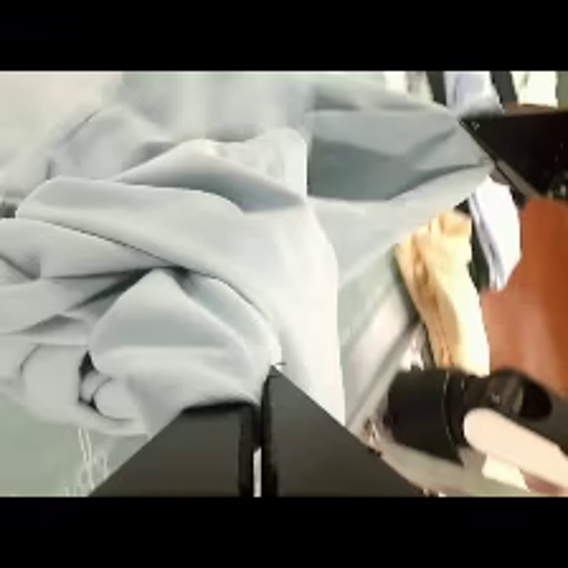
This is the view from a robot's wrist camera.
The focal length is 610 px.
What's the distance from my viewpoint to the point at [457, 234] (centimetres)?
approximately 86.6 centimetres
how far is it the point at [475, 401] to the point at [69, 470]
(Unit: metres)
approximately 0.396 metres
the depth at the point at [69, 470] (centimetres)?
approximately 41.8 centimetres
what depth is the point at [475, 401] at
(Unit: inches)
approximately 24.1 inches
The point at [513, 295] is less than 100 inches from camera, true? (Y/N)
Y
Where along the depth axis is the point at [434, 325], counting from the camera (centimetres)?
approximately 80.0 centimetres
